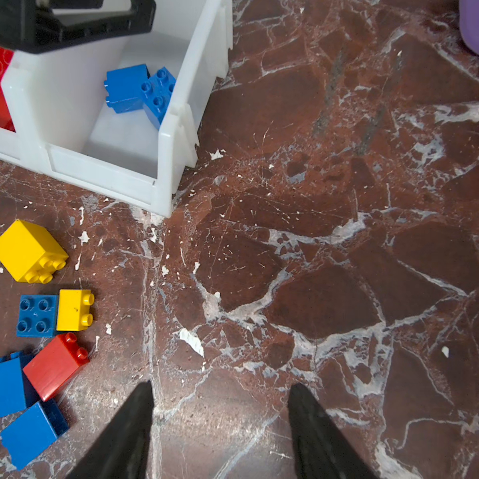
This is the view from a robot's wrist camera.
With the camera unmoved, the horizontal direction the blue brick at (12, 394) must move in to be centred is right.
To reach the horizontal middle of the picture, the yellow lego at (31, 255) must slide right.
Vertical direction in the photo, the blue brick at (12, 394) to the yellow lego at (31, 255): up.
